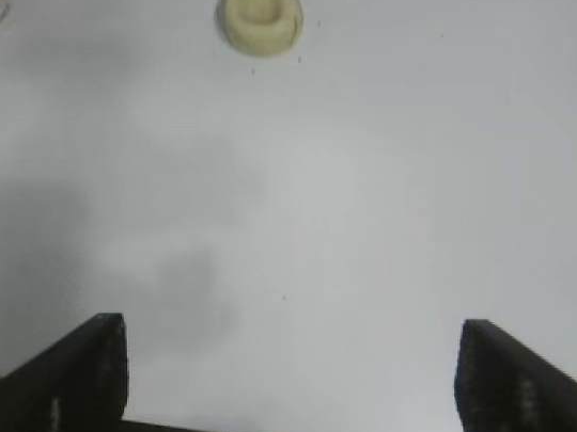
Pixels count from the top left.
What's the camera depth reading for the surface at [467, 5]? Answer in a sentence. The camera is 435mm from the surface at [467, 5].
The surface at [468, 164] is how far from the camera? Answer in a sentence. It's 395mm away.
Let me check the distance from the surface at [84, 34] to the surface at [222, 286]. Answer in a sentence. It's about 225mm.
